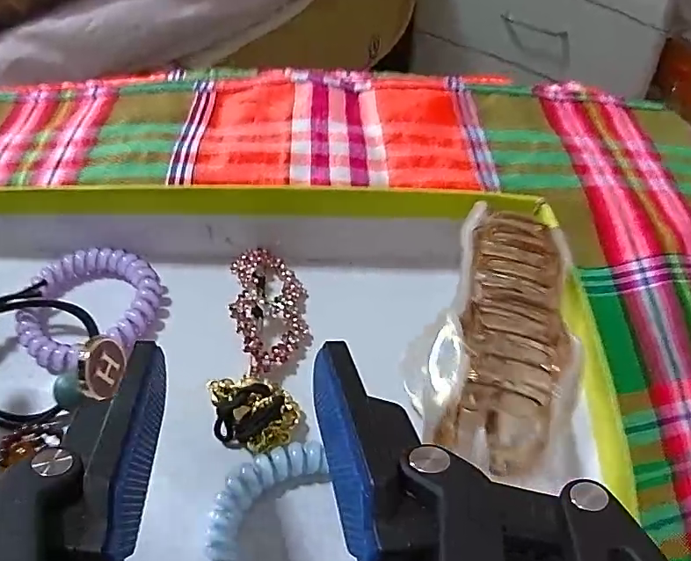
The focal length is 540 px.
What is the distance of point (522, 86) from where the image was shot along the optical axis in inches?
11.06

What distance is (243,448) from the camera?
153 mm

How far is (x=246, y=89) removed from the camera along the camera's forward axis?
0.856 ft

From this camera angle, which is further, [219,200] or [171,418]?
[219,200]

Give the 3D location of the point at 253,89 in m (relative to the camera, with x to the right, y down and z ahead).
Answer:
(-0.045, -0.097, 0.260)

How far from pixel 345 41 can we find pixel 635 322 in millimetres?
621

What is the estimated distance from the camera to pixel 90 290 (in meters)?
0.181

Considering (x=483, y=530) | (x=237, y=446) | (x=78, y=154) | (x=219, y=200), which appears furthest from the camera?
(x=78, y=154)

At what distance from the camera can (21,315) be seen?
0.539ft

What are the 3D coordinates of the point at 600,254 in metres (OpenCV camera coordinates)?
(0.109, -0.008, 0.212)

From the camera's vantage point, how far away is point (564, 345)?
0.128 m

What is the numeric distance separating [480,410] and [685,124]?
277 mm

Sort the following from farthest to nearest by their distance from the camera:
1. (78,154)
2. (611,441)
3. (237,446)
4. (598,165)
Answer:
(598,165) > (78,154) > (237,446) > (611,441)

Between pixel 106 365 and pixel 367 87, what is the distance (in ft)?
0.621

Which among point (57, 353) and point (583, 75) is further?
point (583, 75)

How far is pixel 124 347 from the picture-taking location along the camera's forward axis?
0.531ft

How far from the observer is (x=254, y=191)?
0.580 feet

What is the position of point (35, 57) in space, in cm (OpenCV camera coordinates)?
(-25.5, -18.6, 37.1)

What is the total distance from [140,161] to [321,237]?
94 mm

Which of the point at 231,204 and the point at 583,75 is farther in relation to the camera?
the point at 583,75

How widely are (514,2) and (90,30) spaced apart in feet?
1.888

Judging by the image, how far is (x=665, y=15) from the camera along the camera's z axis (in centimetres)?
57.3

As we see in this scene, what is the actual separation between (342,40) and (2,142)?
55.7 centimetres
